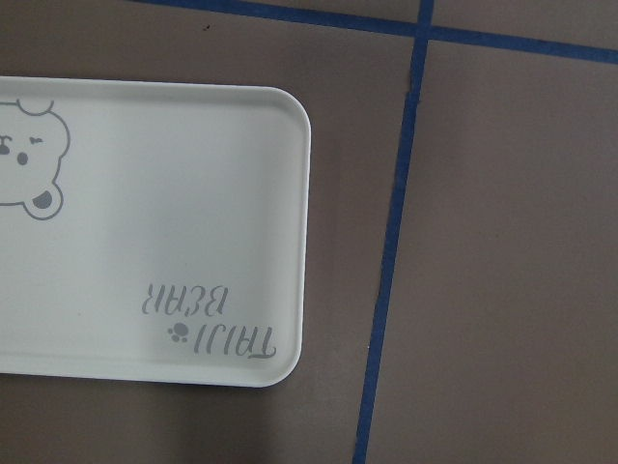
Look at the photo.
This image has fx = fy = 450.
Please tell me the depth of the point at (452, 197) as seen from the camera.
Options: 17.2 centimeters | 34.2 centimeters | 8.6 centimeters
34.2 centimeters
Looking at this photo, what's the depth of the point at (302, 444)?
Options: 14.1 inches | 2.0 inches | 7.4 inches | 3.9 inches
14.1 inches
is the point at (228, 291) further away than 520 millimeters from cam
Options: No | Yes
No
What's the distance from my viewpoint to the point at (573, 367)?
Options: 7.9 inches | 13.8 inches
13.8 inches
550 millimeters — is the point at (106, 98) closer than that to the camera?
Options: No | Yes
Yes
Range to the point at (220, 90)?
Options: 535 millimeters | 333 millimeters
333 millimeters
